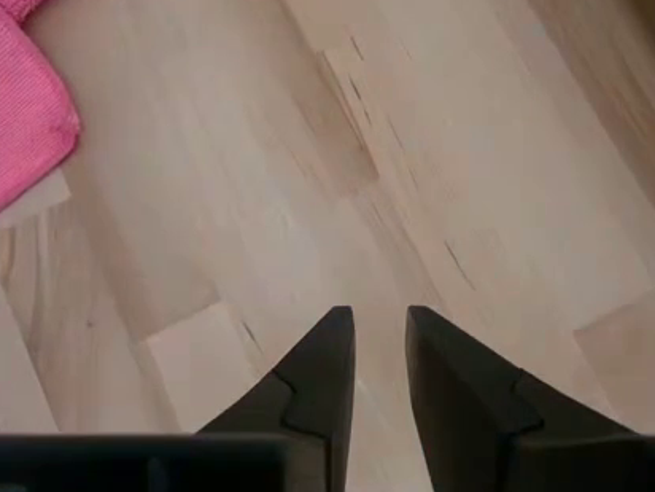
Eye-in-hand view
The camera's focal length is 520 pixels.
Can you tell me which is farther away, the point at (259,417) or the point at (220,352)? the point at (220,352)
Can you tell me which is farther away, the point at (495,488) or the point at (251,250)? the point at (251,250)
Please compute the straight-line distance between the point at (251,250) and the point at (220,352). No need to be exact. 49 mm
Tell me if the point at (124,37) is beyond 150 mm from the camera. yes
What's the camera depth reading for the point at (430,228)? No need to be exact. 245 mm
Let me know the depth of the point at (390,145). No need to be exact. 252 mm
